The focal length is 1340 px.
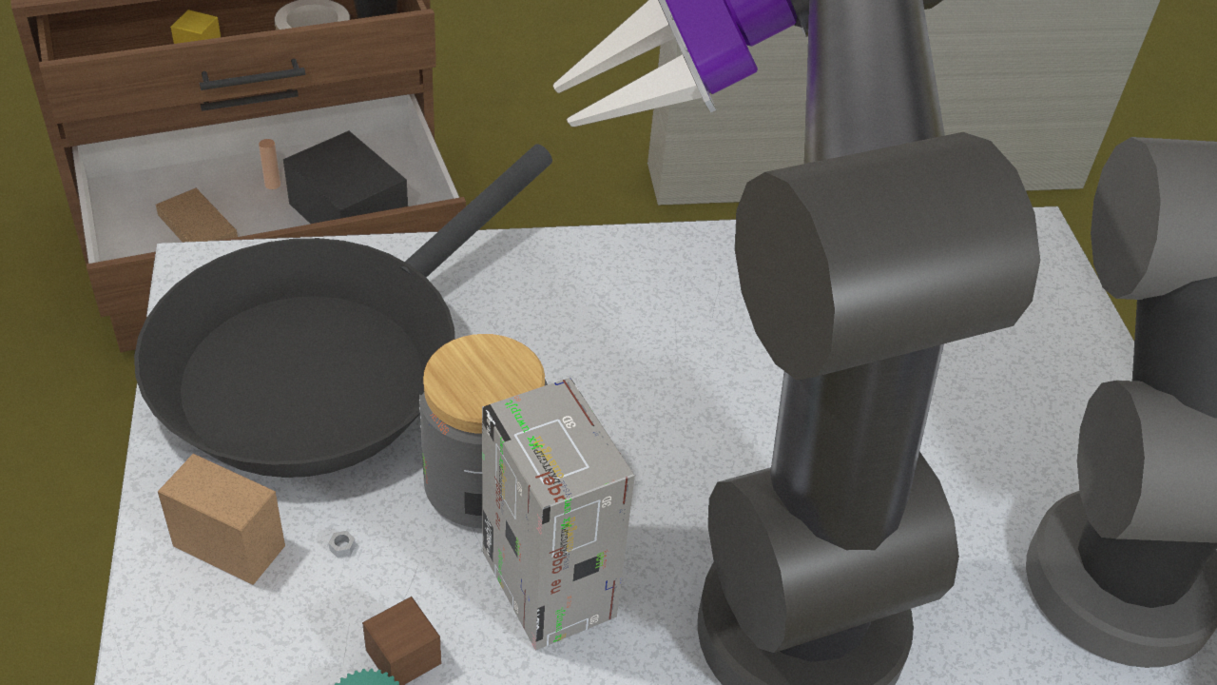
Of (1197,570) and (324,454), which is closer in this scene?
(1197,570)

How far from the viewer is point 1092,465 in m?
0.887

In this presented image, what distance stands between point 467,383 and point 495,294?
24.5 cm

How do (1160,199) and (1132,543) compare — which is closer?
(1160,199)

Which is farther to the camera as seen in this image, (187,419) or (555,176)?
(555,176)

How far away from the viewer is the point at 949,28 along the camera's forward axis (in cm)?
235.9

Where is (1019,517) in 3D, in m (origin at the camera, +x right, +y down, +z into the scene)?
(0.310, 0.132, 1.008)

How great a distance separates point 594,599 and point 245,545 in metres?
0.235

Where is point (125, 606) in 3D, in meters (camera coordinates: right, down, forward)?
(-0.327, 0.178, 0.904)

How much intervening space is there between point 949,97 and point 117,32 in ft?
4.742

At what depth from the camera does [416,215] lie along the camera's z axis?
6.563ft

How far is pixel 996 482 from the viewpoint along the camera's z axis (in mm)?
1030

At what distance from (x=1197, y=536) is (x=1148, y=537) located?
30 millimetres

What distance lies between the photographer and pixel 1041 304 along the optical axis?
1174mm

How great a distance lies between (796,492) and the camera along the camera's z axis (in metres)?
0.778

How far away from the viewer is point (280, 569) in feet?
3.060

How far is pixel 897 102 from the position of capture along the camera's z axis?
76.6cm
